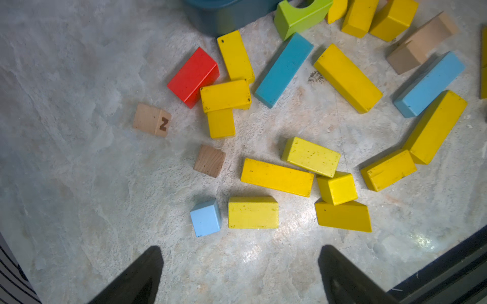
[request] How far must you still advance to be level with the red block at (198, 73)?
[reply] approximately 15.3 cm
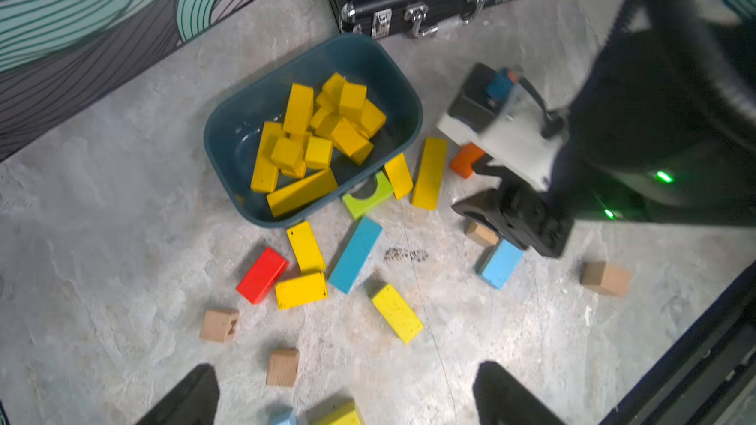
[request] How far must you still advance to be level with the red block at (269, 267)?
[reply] approximately 20.6 cm
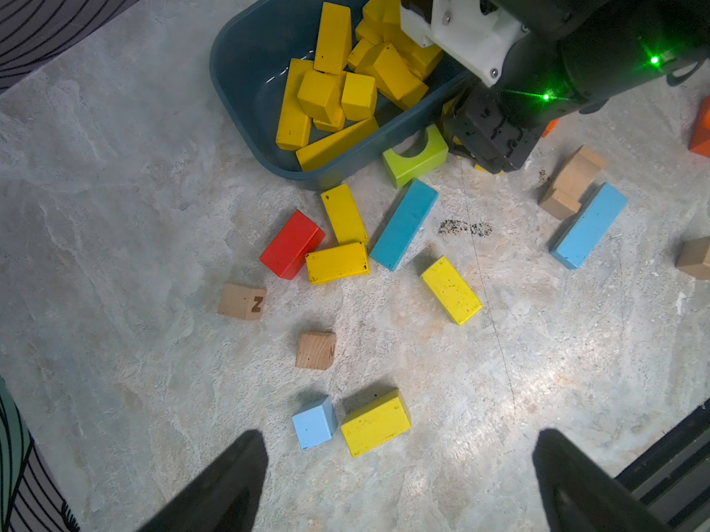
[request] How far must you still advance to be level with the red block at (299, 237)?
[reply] approximately 20.6 cm
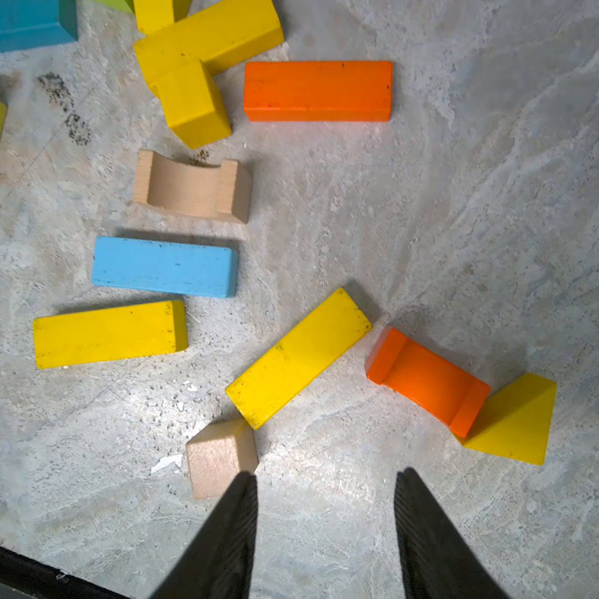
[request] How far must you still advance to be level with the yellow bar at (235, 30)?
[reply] approximately 19.2 cm
